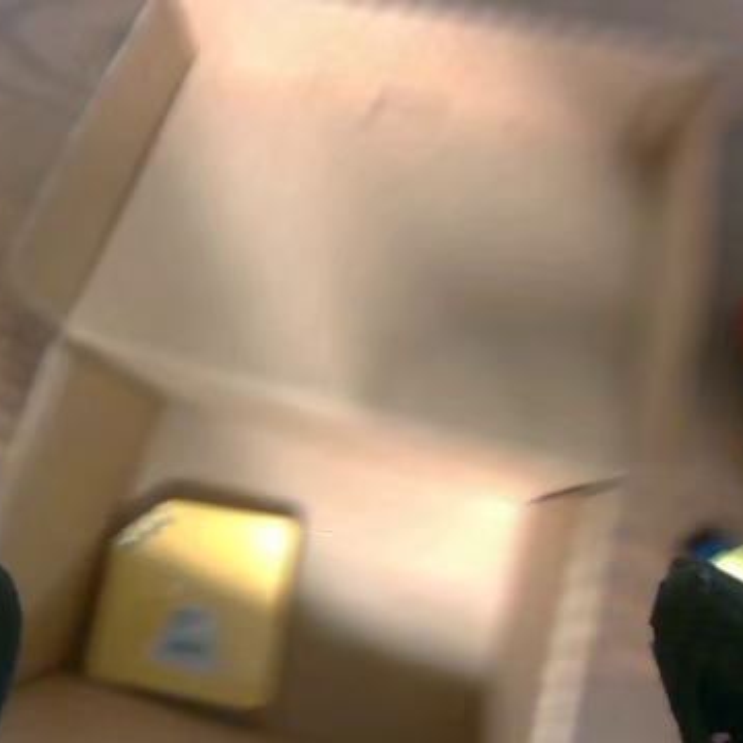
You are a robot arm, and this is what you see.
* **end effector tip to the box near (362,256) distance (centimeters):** 17
